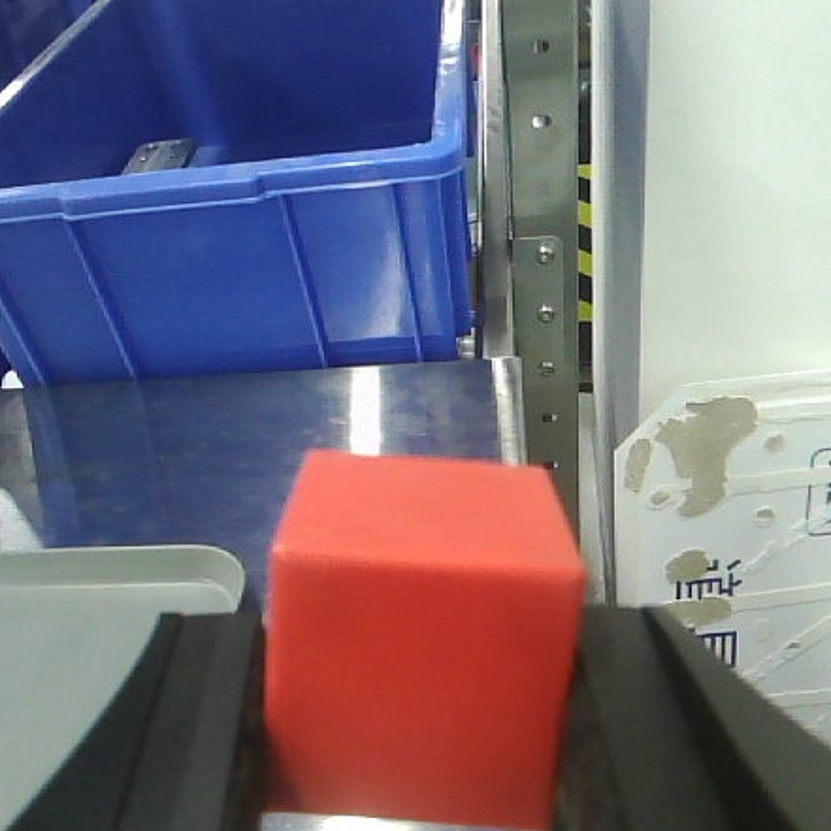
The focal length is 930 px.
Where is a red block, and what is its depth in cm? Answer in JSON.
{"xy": [424, 603], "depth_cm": 9.7}
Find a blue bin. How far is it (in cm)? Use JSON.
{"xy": [308, 244], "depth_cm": 56.8}
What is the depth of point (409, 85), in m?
0.930
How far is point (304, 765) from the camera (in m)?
0.104
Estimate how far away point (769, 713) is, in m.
0.088
